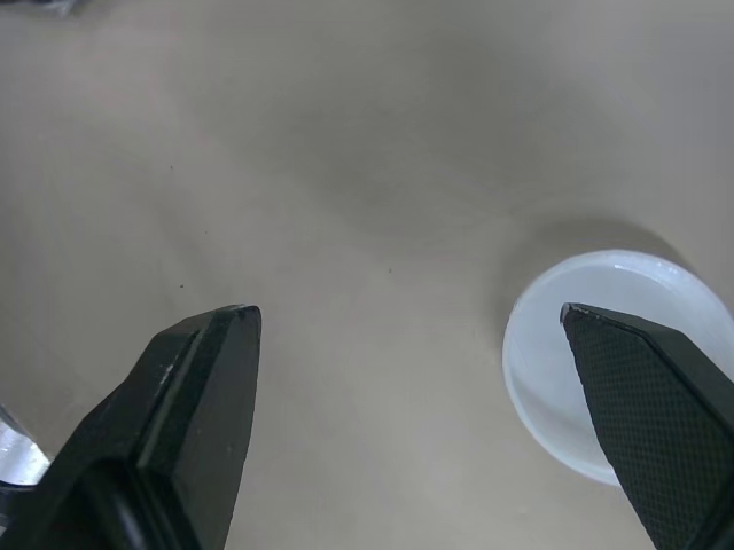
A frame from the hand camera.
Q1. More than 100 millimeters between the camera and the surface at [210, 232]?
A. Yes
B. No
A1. A

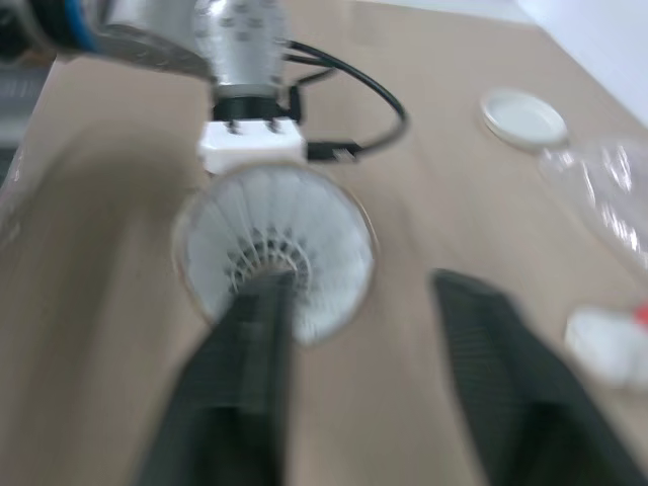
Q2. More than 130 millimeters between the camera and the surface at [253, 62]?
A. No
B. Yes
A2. B

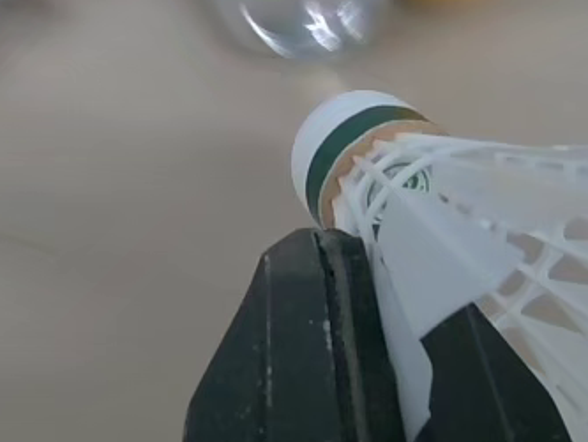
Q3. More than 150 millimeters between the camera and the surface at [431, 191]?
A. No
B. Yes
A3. A

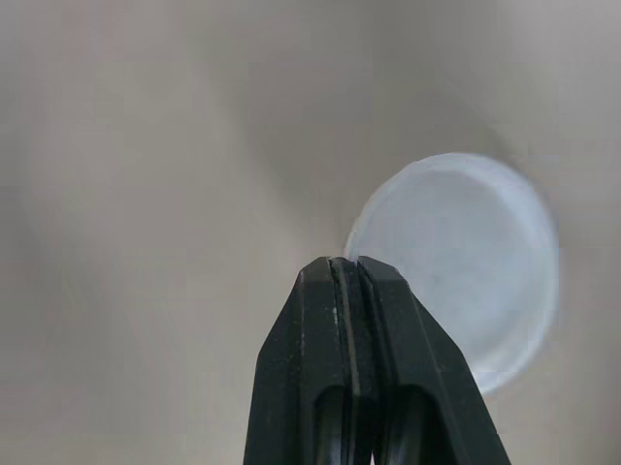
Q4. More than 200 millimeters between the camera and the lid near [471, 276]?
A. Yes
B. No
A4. B

